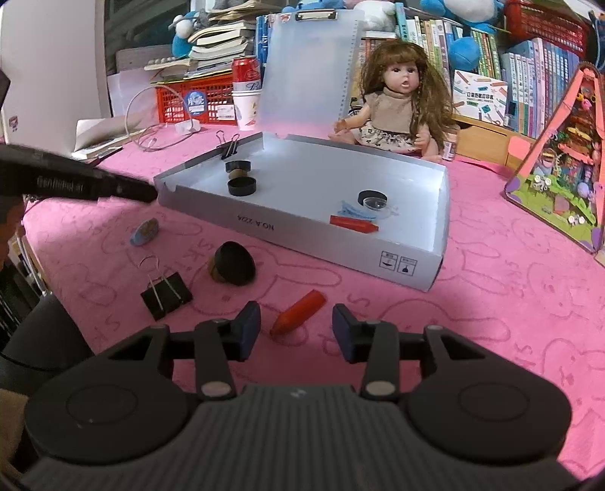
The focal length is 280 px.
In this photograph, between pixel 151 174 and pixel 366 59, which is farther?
pixel 366 59

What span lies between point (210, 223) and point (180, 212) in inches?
1.89

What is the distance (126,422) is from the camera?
0.129 feet

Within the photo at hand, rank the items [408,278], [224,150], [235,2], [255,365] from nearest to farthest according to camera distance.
[255,365] → [408,278] → [224,150] → [235,2]

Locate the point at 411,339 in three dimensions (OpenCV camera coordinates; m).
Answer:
(0.038, 0.033, 0.085)

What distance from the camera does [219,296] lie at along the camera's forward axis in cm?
19.5

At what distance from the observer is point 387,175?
1.230 ft

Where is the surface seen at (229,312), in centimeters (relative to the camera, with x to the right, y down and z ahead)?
(-4.7, 4.9, 18.3)

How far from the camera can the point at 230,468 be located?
34 millimetres

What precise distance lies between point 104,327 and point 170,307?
0.057 meters

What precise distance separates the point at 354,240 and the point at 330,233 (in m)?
0.019

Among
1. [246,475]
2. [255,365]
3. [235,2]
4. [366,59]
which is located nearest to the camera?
[246,475]

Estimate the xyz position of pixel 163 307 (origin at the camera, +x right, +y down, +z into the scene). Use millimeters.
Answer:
(-93, 46, 174)

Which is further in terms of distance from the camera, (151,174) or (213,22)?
(213,22)

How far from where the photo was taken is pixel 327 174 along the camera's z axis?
1.212ft

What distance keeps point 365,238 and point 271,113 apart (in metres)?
0.506

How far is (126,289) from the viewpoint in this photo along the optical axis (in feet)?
0.636

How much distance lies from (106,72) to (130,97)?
0.418 ft

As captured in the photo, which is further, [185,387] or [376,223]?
[376,223]

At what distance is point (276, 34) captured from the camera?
21.28 inches

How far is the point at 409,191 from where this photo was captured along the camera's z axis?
0.339m

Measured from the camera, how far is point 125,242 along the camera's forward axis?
9.74 inches

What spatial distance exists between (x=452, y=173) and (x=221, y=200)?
383 millimetres
